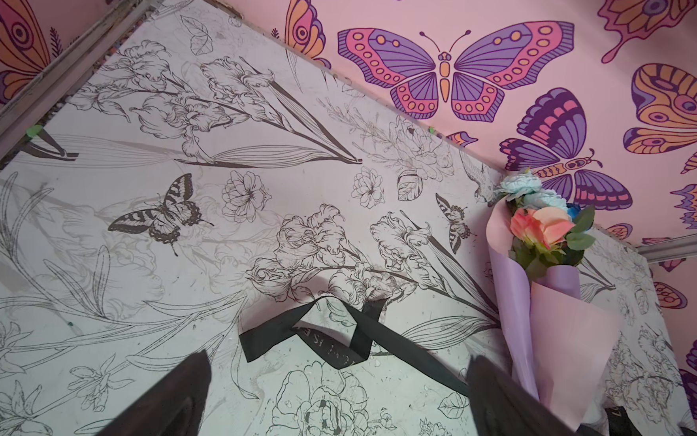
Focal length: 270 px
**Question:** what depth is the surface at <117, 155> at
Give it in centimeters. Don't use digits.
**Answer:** Twenty-seven centimetres

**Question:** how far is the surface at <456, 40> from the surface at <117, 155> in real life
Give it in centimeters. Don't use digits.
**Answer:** Forty-seven centimetres

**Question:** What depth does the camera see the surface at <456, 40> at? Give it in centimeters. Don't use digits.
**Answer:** Forty-one centimetres

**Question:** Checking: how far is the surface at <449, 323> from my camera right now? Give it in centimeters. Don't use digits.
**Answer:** Thirty-eight centimetres

